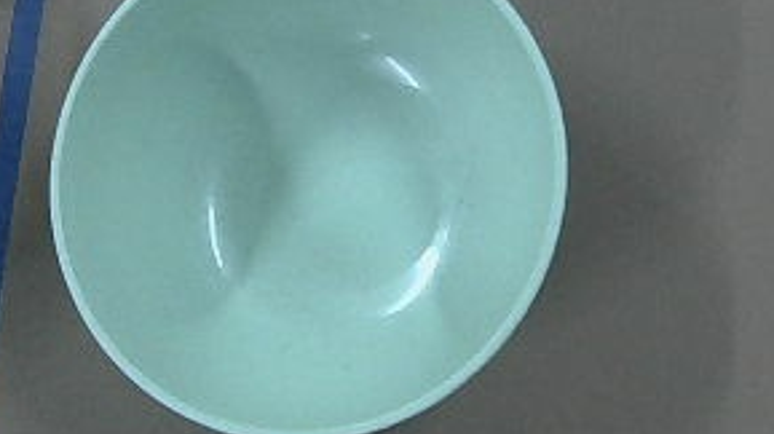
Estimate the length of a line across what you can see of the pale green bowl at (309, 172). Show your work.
Real span: about 13.3 cm
Edge pixels: (52, 178), (563, 178)
Apparent span = 563 - 52 = 511 px
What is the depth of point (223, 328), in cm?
34.7
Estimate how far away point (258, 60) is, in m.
0.361
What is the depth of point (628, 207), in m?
0.355
